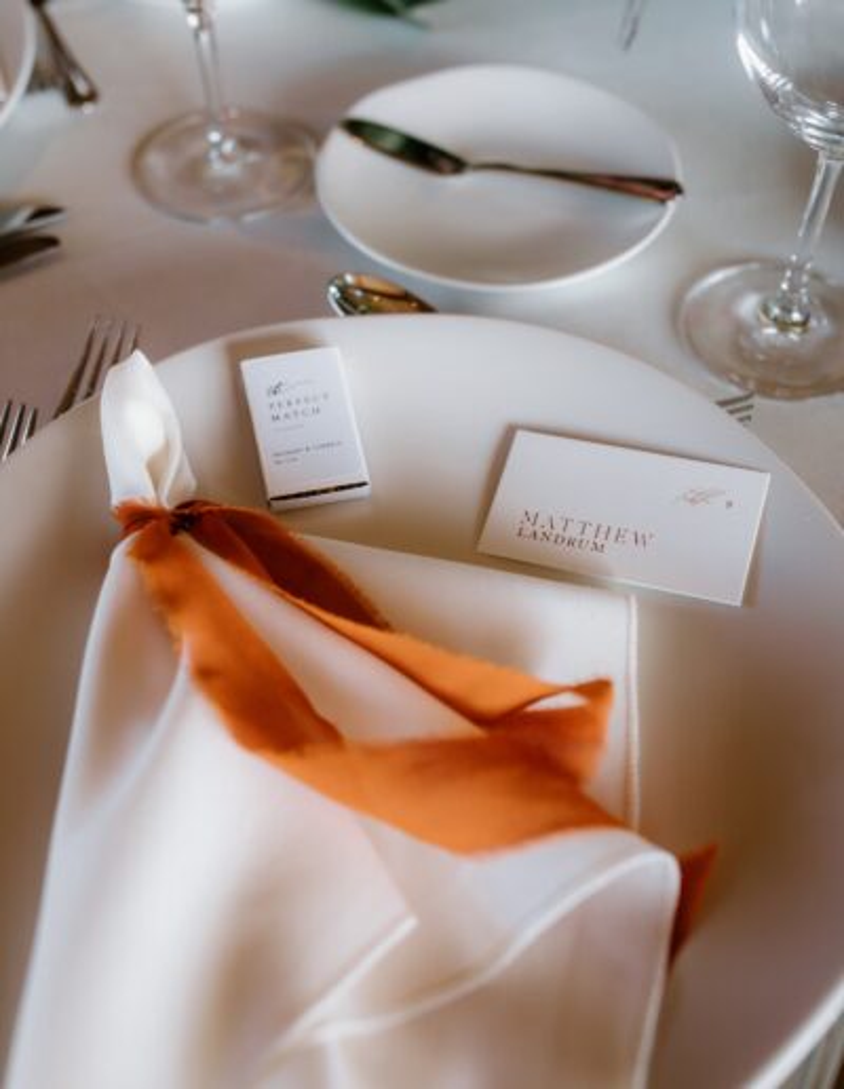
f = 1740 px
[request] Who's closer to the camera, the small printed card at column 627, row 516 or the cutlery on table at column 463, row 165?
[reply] the small printed card
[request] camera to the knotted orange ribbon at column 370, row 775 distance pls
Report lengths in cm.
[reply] approximately 48.2 cm
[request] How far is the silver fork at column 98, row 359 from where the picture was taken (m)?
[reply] approximately 0.660 m
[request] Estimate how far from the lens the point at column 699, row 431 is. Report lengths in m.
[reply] approximately 0.580 m
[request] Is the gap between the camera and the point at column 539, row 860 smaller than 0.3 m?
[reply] no
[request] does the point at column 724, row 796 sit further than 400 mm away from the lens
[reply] yes
